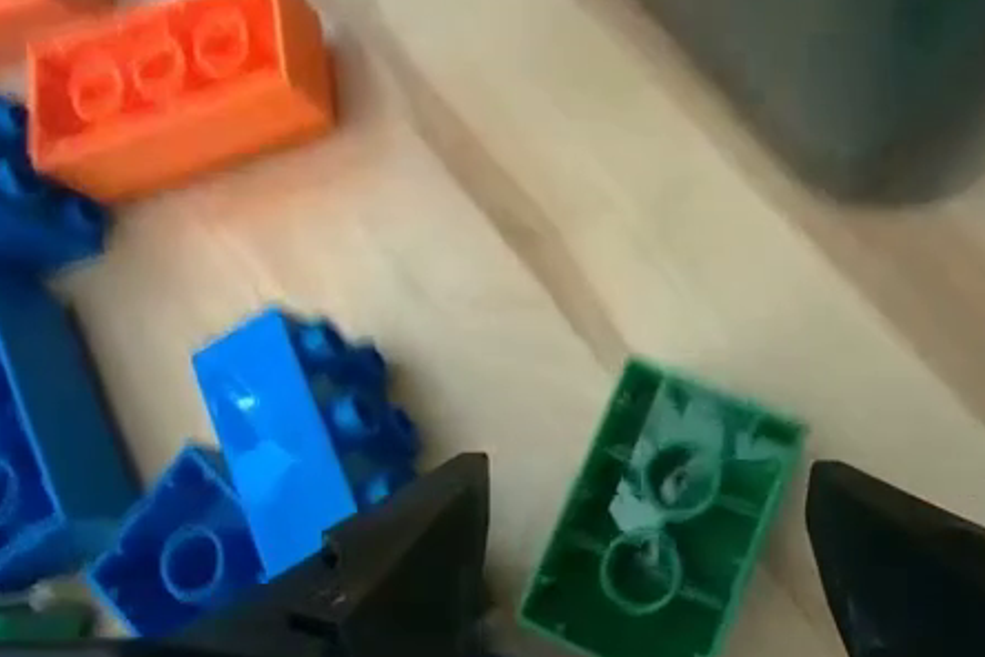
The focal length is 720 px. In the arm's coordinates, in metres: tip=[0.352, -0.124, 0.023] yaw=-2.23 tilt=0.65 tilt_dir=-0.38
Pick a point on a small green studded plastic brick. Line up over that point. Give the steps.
Small green studded plastic brick: at (684, 476)
Going straight down, the gripper lands at: (670, 502)
Error right in the picture ≈ 0.003 m
Error up in the picture ≈ 0.005 m
Picture right, in the arm's axes = (cos(yaw), sin(yaw)) = (cos(-2.23), sin(-2.23)) = (-0.612, -0.790)
Picture up, in the arm's axes = (-sin(yaw), cos(yaw)) = (0.790, -0.612)
Move = error right * picture right + error up * picture up = 0.003 * (-0.612, -0.790) + 0.005 * (0.790, -0.612) = (0.002, -0.005) m
New position = tip + move = (0.352, -0.124) + (0.002, -0.005) = (0.354, -0.129) m
Length of the move = sqrt(0.002^2 + (-0.005)^2) = 0.005 m
Lined up before the move (within 0.02 m)? 0.005 < 0.02, so yes
